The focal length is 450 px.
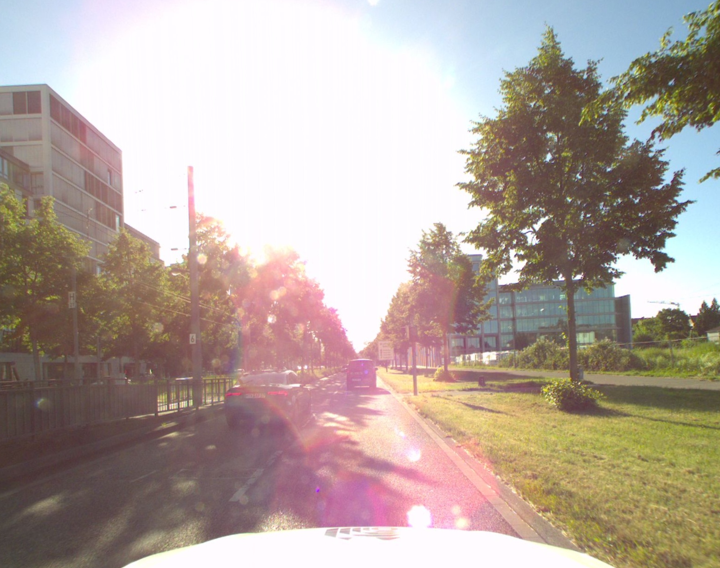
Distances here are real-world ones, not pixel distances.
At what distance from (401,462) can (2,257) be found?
23.6 meters

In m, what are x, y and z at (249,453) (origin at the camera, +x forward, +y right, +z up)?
(7.55, -1.95, -2.95)

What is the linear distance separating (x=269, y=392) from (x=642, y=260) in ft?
33.2

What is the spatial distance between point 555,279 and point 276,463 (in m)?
10.3

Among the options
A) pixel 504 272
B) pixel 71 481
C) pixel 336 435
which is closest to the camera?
pixel 71 481

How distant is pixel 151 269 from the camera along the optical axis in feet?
110

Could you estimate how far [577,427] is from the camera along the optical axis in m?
9.53

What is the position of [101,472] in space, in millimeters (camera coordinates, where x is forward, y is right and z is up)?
(6418, -3926, -2808)

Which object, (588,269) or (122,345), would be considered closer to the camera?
(588,269)

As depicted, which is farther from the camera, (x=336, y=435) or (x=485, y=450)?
(x=336, y=435)

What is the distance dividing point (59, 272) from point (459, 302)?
24.9m

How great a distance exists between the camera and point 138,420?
404 inches

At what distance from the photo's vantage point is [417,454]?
7.14m

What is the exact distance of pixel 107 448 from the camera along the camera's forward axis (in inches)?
302

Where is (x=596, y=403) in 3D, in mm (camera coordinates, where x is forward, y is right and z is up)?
(13578, 7306, -3660)

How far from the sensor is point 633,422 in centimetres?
983

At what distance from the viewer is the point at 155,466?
671cm

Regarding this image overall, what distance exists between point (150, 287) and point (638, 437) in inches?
1218

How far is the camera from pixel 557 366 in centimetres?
3764

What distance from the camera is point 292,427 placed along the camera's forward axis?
10.3 metres

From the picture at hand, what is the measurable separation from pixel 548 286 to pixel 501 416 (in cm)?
612

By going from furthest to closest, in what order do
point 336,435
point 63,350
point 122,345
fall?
point 122,345, point 63,350, point 336,435

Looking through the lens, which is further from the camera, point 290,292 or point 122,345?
point 122,345
